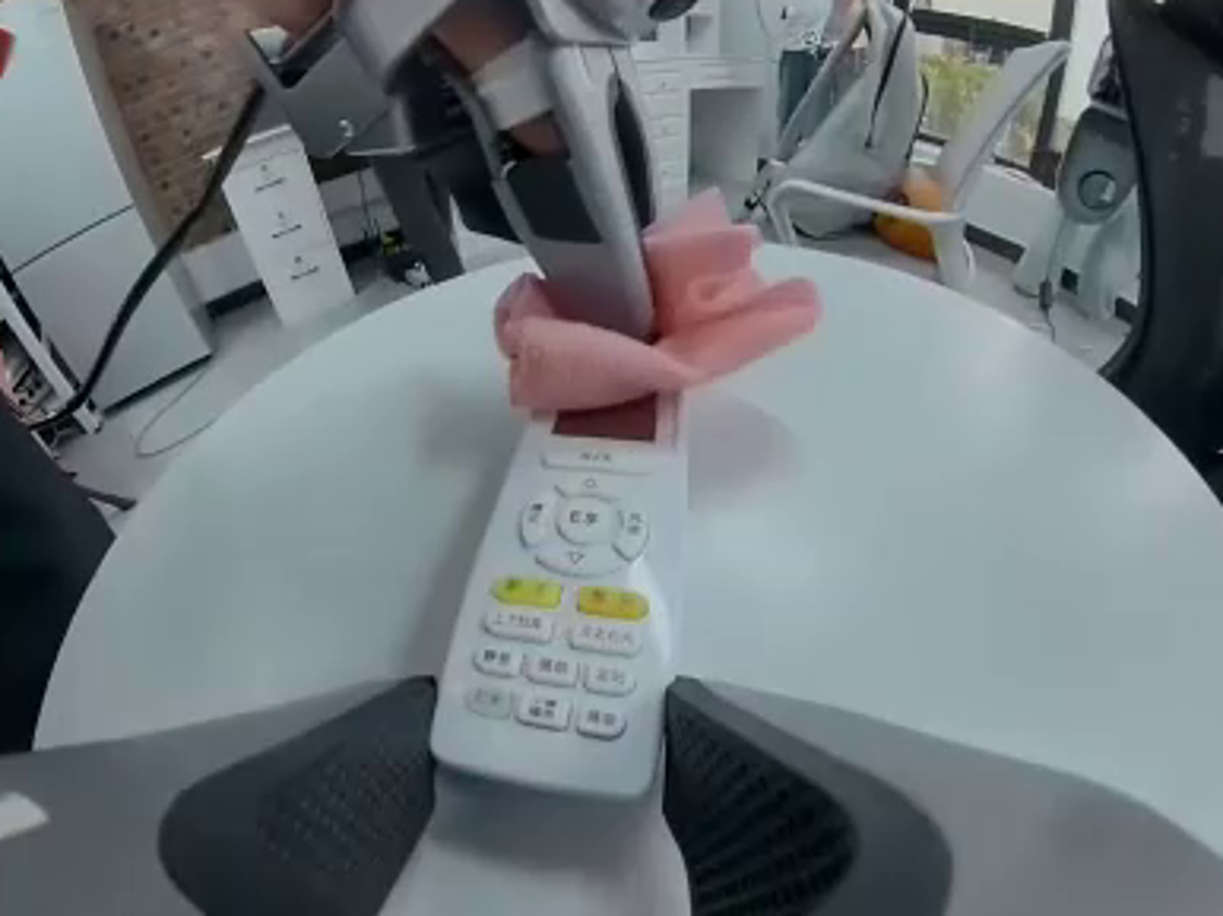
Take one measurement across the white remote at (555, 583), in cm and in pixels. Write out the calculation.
True size ≈ 4.7 cm
Endpoints: (473, 569), (675, 605)
Size in pixels = √((675 − 473)² + (605 − 569)²) = 205 px
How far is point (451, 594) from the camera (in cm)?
14.9
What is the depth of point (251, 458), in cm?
20.6
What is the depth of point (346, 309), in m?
1.767
